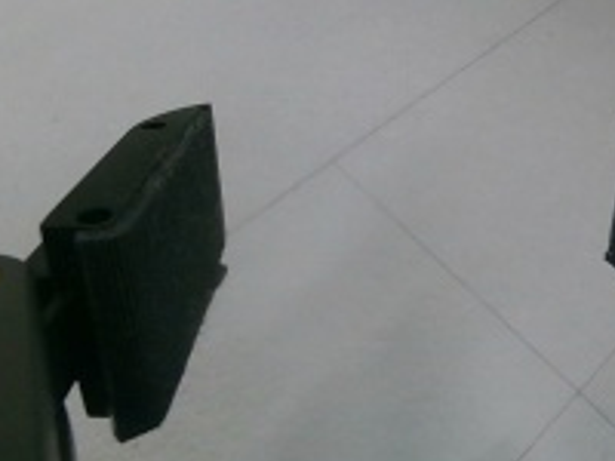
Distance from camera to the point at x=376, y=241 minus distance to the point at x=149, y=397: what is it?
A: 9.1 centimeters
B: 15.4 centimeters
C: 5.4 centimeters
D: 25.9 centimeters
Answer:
A: 9.1 centimeters
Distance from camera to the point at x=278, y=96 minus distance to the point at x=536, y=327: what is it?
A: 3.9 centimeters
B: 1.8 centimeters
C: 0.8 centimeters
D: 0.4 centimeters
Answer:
A: 3.9 centimeters
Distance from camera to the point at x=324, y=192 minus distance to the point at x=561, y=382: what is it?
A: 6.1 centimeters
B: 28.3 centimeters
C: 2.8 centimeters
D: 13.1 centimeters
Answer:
C: 2.8 centimeters
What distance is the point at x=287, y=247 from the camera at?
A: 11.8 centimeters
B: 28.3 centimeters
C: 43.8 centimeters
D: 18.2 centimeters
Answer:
D: 18.2 centimeters
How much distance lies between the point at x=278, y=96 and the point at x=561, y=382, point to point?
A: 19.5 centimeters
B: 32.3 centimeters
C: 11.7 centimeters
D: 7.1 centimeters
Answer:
C: 11.7 centimeters
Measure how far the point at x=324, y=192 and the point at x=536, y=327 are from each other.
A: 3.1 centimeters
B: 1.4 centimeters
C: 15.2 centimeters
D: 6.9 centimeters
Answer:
D: 6.9 centimeters
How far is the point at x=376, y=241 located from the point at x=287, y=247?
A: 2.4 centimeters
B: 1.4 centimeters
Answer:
A: 2.4 centimeters
